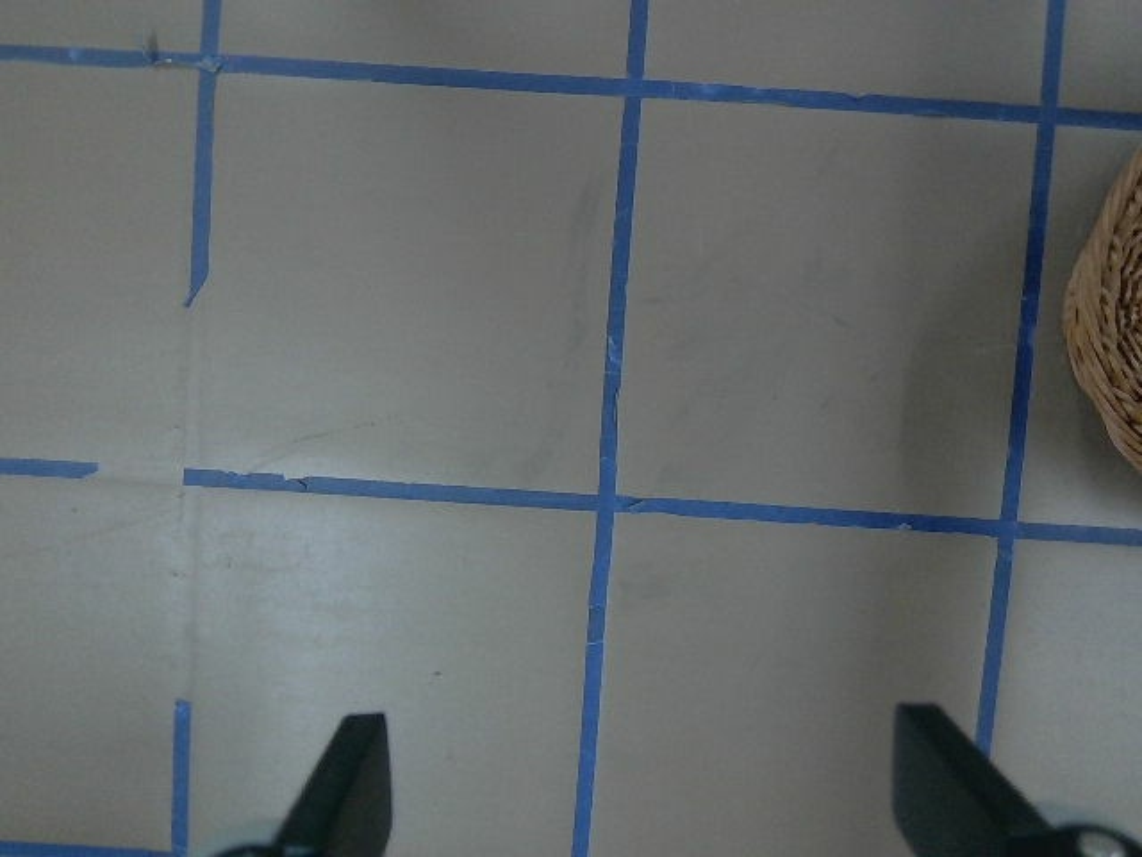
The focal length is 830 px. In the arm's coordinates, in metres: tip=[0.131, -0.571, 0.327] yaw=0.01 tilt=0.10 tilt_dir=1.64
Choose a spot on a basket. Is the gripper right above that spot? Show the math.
Basket: pixel (1103, 290)
Spot straight below the gripper: (601, 520)
Error right in the picture ≈ 0.246 m
Error up in the picture ≈ 0.118 m
Picture right, in the arm's axes = (cos(yaw), sin(yaw)) = (cos(0.01), sin(0.01)) = (1.000, 0.010)
Picture up, in the arm's axes = (-sin(yaw), cos(yaw)) = (-0.010, 1.000)
Move = error right × picture right + error up × picture up = 0.246 × (1.000, 0.010) + 0.118 × (-0.010, 1.000) = (0.245, 0.120) m
New position = tip + move = (0.131, -0.571) + (0.245, 0.120) = (0.376, -0.451) m
Distance to move = √(0.245² + 0.120²) = 0.273 m
Lined up (within 0.02 m)? 0.273 ≥ 0.02, so no
